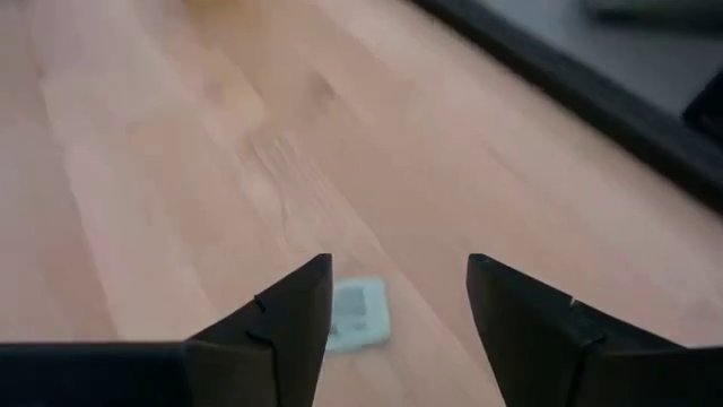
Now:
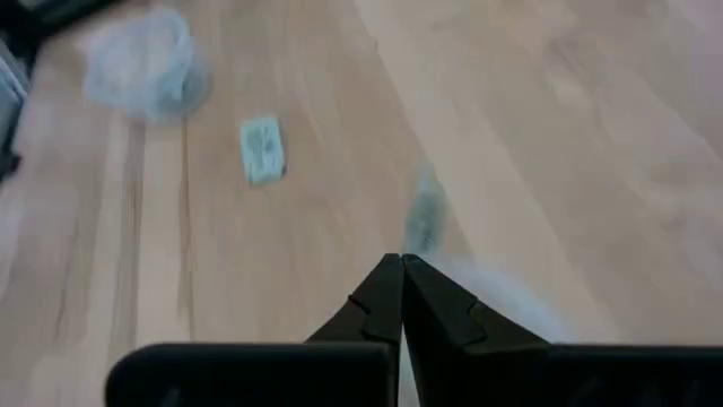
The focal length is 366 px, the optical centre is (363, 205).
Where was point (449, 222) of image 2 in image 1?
hidden
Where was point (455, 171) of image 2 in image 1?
[136, 303]
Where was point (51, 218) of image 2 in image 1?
out of view
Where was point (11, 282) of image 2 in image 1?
out of view
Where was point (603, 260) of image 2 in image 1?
hidden
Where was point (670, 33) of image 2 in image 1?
[347, 126]
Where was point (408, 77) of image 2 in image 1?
[97, 187]
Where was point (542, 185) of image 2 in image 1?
[228, 307]
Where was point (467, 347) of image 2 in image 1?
on the gripper
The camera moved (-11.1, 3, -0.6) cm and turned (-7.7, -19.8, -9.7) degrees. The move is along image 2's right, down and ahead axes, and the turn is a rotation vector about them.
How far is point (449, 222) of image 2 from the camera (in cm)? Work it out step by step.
Same point in image 1: hidden, so can't triangulate
Depth by eye ≈ 21.9 cm
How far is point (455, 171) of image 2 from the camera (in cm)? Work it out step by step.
Same point in image 1: (136, 303)
Lens distortion: small
With the camera's turn undone = (136, 303) rotated by (7.7, 19.8, 9.7) degrees = (280, 219)
Parallax in x = 280 - 455 = -175 px
Pixels from centre = 280 - 363 = -83 px
Depth = (focal length × move right - pixels from centre × move ahead) / parallax = (366 × (-11.1) - (-83) × (-0.6)) / (-175) = (-4062.6 - 49.8) / (-175) = -4112.4 / (-175) = 23.5 cm
